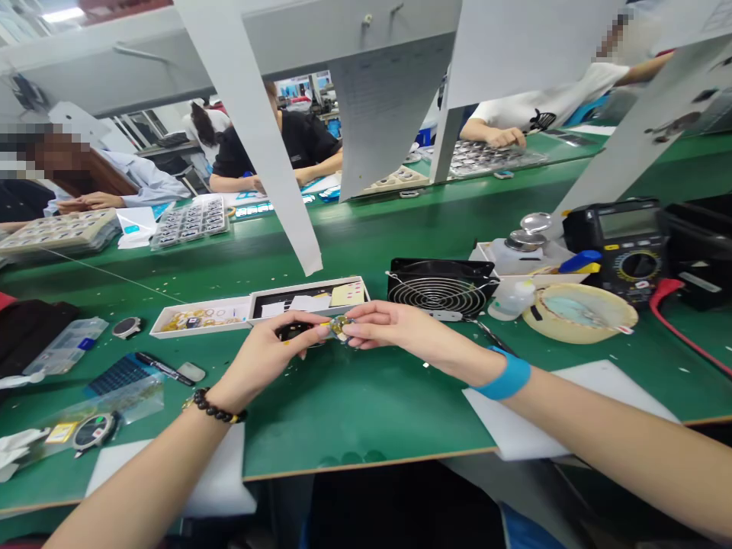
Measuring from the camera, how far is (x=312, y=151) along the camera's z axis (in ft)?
2.908

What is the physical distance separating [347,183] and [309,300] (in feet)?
0.958

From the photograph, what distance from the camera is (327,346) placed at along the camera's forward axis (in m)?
0.352

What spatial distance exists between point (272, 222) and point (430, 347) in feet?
2.128

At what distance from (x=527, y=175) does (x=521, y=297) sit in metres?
0.676

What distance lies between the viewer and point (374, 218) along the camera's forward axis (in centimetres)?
75.3

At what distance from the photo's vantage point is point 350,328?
272 millimetres

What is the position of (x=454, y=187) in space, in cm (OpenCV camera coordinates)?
(26.1, -35.6, 79.5)

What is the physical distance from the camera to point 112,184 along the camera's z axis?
0.735 metres

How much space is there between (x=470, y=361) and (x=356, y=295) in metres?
0.206

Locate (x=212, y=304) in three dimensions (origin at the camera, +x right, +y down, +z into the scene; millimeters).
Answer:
(-294, 78, 410)

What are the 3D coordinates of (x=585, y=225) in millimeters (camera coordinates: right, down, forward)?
(277, -85, 367)

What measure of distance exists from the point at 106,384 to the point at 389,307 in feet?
1.505

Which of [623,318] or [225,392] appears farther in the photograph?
[623,318]

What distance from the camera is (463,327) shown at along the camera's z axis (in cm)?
37.6

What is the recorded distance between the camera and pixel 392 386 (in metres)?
0.308

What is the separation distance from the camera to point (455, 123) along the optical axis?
63.4 centimetres

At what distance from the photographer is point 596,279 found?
380mm

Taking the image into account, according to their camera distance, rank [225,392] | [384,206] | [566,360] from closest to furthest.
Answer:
[225,392], [566,360], [384,206]

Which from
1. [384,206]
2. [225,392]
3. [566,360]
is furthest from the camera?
[384,206]

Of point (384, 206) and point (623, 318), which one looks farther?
point (384, 206)

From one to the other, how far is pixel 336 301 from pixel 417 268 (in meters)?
0.155
